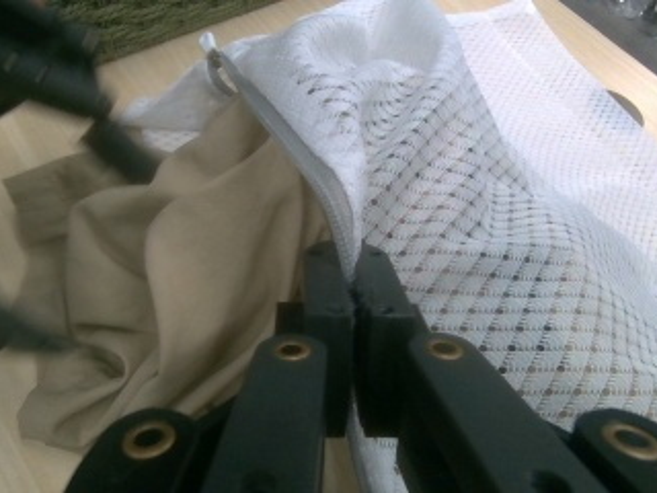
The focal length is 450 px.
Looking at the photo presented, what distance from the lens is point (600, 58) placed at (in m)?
0.417

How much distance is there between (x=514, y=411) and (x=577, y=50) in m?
0.456

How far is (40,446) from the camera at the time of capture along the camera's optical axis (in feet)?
0.599

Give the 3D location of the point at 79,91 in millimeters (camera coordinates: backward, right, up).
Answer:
(-171, -100, 62)

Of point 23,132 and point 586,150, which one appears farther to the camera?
point 586,150

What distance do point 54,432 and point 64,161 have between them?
13.9cm

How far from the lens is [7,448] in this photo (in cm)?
18.0

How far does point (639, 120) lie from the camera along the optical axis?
14.98 inches

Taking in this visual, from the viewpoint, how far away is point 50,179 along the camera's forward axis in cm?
22.9

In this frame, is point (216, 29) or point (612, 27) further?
point (612, 27)

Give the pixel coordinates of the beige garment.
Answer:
(163, 278)

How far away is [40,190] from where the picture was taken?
22.7 centimetres

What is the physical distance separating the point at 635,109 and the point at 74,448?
1.517ft

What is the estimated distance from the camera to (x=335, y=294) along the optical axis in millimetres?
85

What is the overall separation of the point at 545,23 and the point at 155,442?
0.476 m

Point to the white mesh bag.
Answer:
[532, 204]

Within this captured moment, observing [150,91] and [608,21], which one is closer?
[150,91]

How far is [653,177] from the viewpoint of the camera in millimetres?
348

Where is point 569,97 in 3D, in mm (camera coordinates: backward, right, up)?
(-376, 196, 122)
